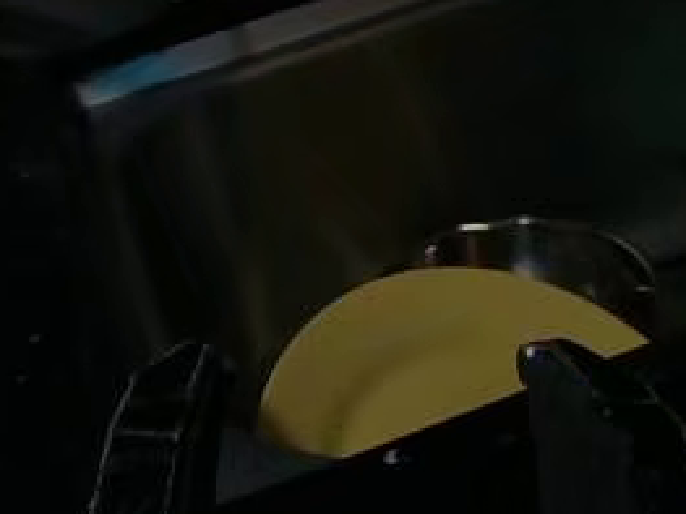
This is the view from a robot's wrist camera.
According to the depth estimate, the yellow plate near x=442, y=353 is 0.447 m from the camera.
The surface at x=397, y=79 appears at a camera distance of 0.566 m.
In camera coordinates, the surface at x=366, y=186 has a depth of 0.569 m.
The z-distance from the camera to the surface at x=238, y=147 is 0.529 m.
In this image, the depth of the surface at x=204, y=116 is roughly 0.526 m.
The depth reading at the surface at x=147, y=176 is 0.488 m.
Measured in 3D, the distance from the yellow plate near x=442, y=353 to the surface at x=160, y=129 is 0.177 m.
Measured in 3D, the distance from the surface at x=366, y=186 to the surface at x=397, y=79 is 0.059 m.
